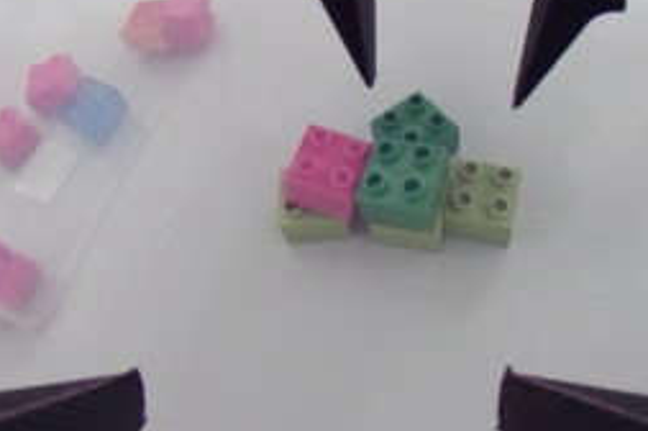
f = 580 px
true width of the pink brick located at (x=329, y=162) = 1.1 inches
